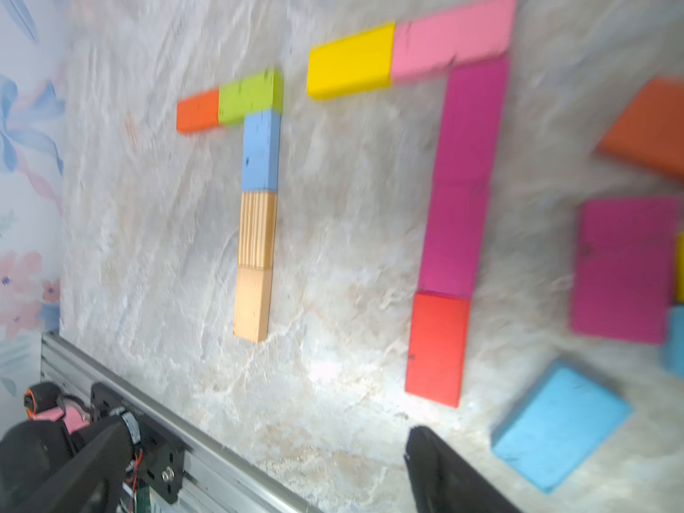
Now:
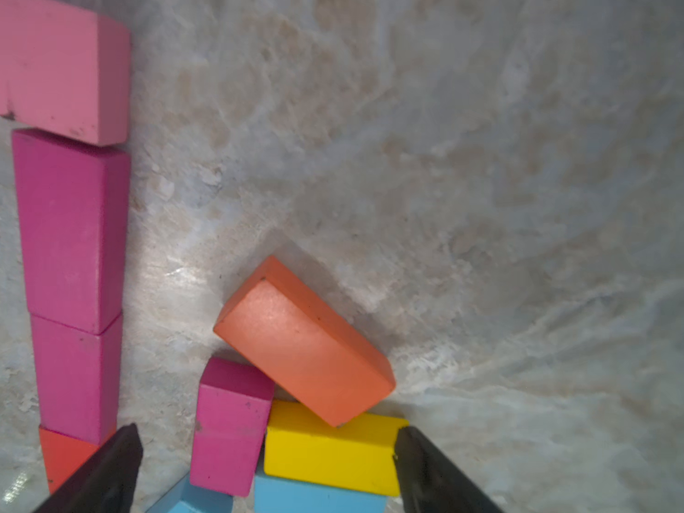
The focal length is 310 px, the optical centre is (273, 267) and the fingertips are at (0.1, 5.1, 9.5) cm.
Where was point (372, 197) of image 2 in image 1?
out of view
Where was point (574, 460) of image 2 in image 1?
out of view
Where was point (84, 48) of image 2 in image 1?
[502, 8]
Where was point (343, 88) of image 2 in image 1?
out of view
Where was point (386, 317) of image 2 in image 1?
out of view
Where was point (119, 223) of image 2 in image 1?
[503, 108]
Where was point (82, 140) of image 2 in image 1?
[494, 52]
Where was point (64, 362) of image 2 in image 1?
[451, 219]
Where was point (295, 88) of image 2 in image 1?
out of view
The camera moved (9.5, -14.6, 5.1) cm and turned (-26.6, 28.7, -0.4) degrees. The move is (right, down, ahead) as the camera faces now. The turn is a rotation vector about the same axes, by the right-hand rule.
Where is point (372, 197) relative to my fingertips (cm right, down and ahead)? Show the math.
In image 1: out of view, so can't triangulate
Depth: about 9.7 cm
Right of the camera = (x - centre x) * depth / focal length = (372 - 273) * 9.7 / 310 = 3.1 cm
Down from the camera = (y - centre y) * depth / focal length = (197 - 267) * 9.7 / 310 = -2.2 cm
Offset = (right, down, depth) - fingertips = (3.1, -2.2, 9.7) - (0.1, 5.1, 9.5) = (3.0, -7.3, 0.2) cm
If I closed now, would that point be between the fingertips? no
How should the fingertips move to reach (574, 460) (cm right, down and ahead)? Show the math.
In image 1: out of view, so can't triangulate
Depth: about 13.3 cm
Right of the camera: about 13.0 cm
Down from the camera: about 7.7 cm
Offset = (right, down, depth) - fingertips = (13.0, 7.7, 13.3) - (0.1, 5.1, 9.5) = (12.9, 2.6, 3.8) cm
If I closed now, would that point be between the fingertips? no
